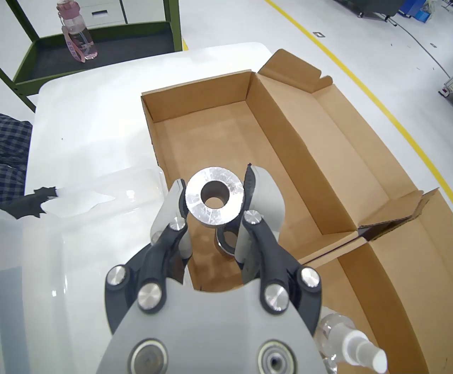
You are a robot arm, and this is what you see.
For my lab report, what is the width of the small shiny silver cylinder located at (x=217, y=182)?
3.9 centimeters.
